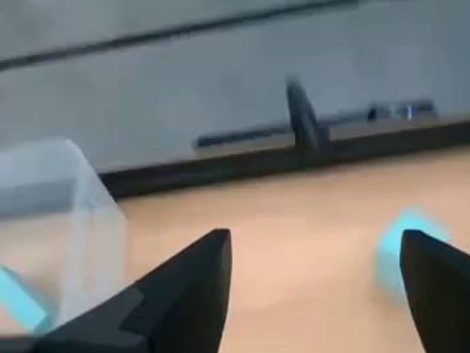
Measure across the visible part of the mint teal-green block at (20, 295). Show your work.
Physical span ≈ 2.3 cm
Edge pixels: (6, 310), (29, 287)
Span in the image = √((29 - 6)² + (310 - 287)²) = 33 px
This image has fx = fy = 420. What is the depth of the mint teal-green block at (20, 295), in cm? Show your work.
Depth = focal length × physical span / span in the image = 420 × 2.3 / 33 = 29.3 cm
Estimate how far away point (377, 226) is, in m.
0.317
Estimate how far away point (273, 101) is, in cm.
152.6
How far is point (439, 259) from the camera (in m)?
0.086
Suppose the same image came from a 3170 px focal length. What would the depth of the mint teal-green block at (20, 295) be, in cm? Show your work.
Depth = focal length × physical span / span in the image = 3170 × 2.3 / 33 = 220.9 cm
